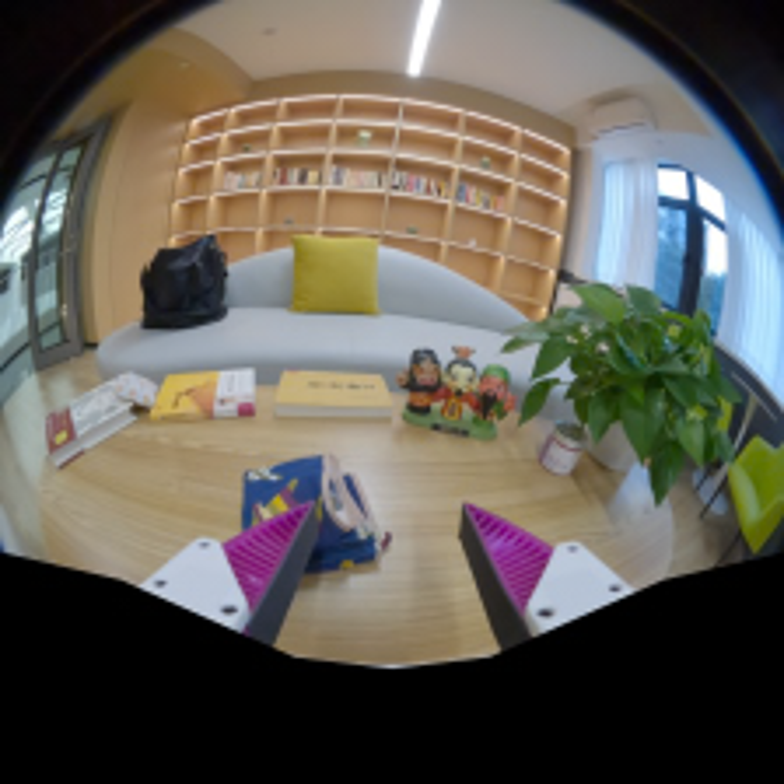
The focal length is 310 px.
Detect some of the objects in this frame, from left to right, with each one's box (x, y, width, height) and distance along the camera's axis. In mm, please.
light gray sofa: [98, 245, 438, 151]; 1433 mm
black leather bag: [140, 234, 88, 95]; 858 mm
yellow and white book: [150, 368, 106, 52]; 481 mm
wooden bookshelf: [168, 94, 402, 224]; 2416 mm
yellow and white book: [273, 371, 119, 49]; 521 mm
yellow pillow: [290, 234, 88, 81]; 1260 mm
colorful cartoon figurine: [396, 346, 45, 70]; 511 mm
colorful cartoon figurine: [434, 346, 46, 74]; 504 mm
colorful cartoon figurine: [472, 364, 42, 74]; 503 mm
white tin can: [539, 424, 45, 52]; 428 mm

